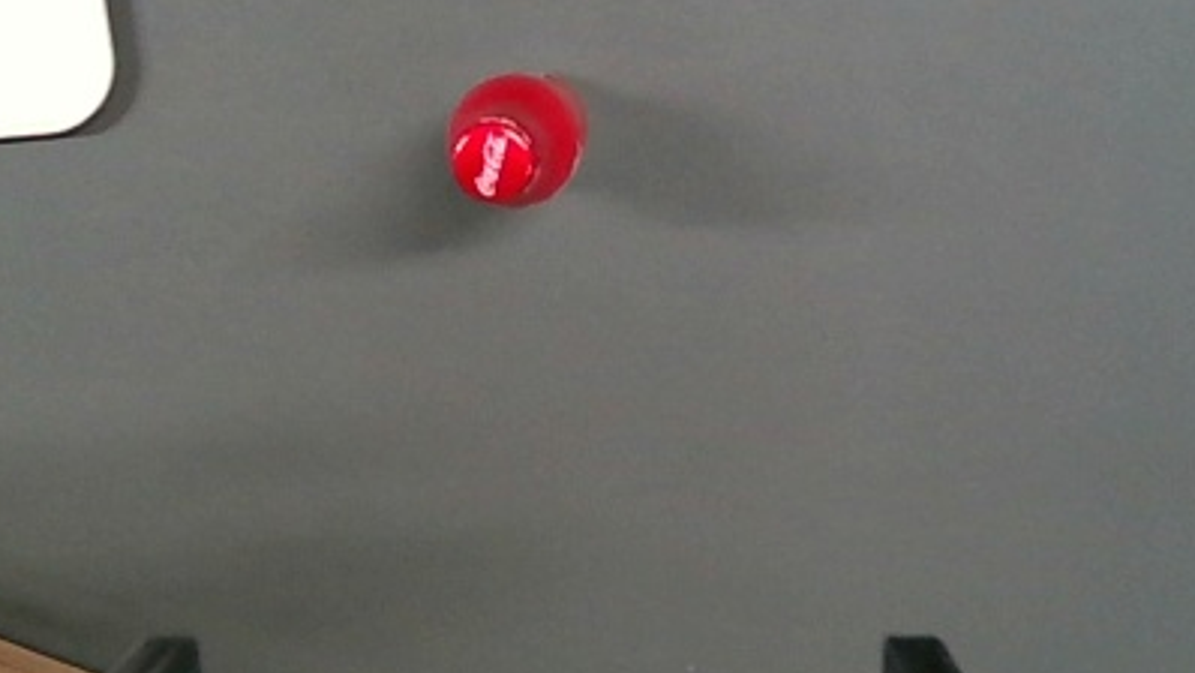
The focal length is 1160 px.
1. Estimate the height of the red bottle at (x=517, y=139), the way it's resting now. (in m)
0.155
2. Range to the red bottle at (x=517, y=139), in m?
0.409
